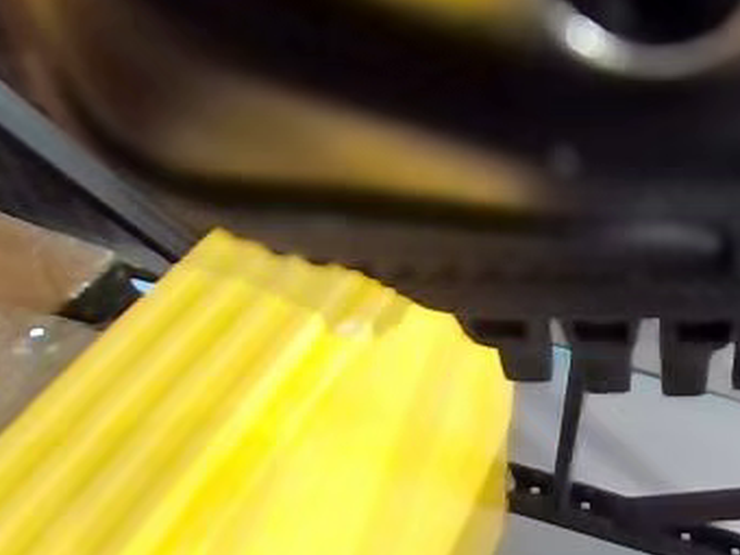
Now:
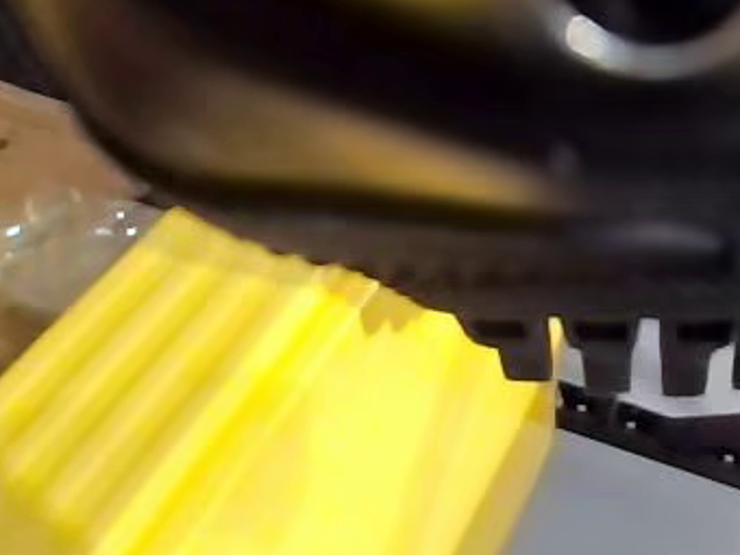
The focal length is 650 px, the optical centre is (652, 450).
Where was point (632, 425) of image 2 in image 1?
[586, 506]
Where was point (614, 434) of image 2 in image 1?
[567, 517]
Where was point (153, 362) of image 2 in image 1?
[29, 548]
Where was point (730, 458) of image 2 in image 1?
[691, 537]
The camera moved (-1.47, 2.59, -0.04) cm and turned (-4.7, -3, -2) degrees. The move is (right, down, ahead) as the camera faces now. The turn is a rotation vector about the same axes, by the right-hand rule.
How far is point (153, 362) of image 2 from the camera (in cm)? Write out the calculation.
Match in image 1: (29, 548)
Lens distortion: small
With the camera's turn undone = (29, 548) rotated by (4.7, 3, 2) degrees = (93, 471)
Disparity in y = 471 − 362 = 109 px
Pixels from centre = 471 − 450 = 21 px
Depth = (focal length × move down − pixels from centre × move ahead) ÷ disparity = (650 × 2.59 − 21 × (-0.04)) ÷ 109 = (1683.5 − (-0.84)) ÷ 109 = 1684.34 ÷ 109 = 15.5 cm
